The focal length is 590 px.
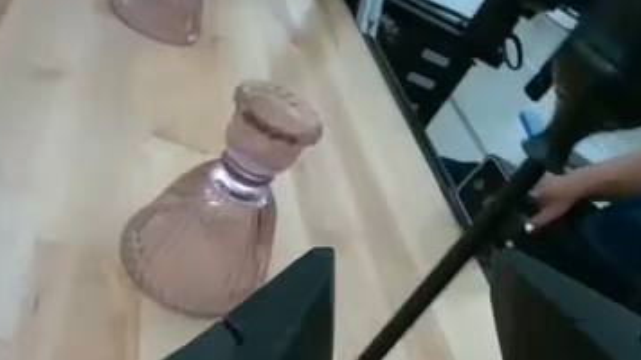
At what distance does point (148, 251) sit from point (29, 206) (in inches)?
1.70

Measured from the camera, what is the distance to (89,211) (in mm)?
221

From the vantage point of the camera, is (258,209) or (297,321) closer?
(297,321)

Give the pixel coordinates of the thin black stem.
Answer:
[492,231]

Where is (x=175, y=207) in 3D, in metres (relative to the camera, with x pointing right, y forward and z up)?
(-0.058, 0.241, -0.011)

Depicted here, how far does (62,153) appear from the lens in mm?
234

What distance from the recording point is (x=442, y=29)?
2.663ft

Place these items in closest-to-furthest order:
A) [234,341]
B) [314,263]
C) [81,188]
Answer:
[234,341] < [314,263] < [81,188]

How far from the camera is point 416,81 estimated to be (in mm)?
865

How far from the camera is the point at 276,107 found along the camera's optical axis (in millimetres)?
239

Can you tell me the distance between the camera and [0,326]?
0.179 metres

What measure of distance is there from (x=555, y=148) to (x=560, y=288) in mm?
64

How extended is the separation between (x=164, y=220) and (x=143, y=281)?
0.031 metres

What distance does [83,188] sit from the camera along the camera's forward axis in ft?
0.744

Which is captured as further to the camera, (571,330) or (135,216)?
(135,216)

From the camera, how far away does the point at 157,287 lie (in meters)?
0.212

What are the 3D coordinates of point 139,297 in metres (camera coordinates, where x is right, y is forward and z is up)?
(-0.062, 0.205, -0.040)

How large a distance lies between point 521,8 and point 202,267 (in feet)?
2.421
